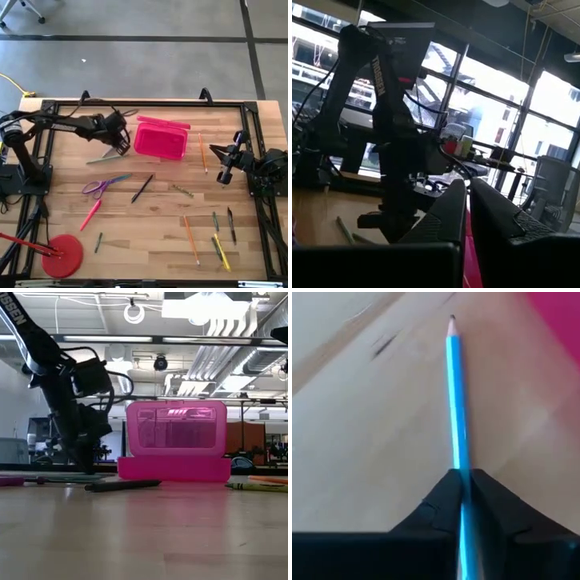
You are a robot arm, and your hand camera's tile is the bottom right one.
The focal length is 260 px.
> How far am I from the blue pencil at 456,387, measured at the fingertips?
4.0 cm
